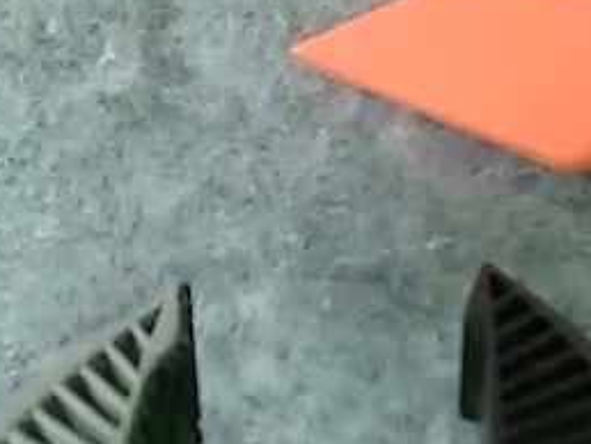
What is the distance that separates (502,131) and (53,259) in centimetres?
7.7

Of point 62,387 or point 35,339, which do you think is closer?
point 62,387

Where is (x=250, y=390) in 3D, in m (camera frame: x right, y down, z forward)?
(-0.007, 0.025, 0.158)

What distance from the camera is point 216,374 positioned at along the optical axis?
0.160 metres

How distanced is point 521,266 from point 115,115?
7.0 centimetres

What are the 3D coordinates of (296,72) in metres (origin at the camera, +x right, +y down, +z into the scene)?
(0.000, -0.023, 0.161)

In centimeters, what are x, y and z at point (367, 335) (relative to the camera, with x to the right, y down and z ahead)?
(1.1, 1.6, 15.3)

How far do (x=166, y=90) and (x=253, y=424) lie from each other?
5.5cm

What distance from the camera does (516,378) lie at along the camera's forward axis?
106 millimetres

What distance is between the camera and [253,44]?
16.5 centimetres

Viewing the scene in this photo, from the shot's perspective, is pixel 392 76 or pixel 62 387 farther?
pixel 392 76

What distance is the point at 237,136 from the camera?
6.43 inches

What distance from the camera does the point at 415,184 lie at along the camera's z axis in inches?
6.04

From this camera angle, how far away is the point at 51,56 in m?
0.176

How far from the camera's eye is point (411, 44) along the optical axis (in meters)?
0.144

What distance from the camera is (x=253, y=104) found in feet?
0.536

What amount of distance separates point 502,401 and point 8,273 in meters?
0.098

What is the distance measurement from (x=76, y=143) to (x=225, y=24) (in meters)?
0.032

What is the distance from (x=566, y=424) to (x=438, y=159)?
61 mm

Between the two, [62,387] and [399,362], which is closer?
[62,387]

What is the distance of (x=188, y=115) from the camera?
0.166m
